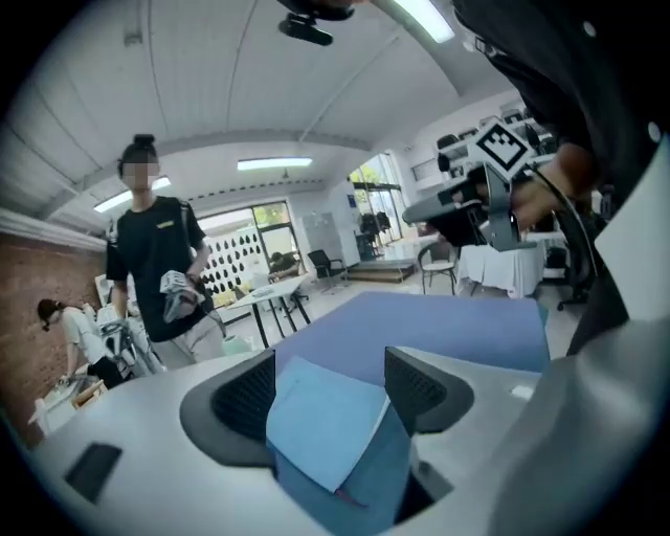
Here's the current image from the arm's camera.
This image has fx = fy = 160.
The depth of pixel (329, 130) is two hundred forty centimetres.
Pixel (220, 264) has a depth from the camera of three hundred fifty-seven centimetres.
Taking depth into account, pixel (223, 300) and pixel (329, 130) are four hundred fifty-five centimetres apart.
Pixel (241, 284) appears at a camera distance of three hundred eighty centimetres.
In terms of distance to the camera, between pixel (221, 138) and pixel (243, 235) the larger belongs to pixel (243, 235).
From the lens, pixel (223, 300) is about three hundred fifty-six centimetres away.
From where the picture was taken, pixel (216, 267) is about three hundred fifty-one centimetres away.
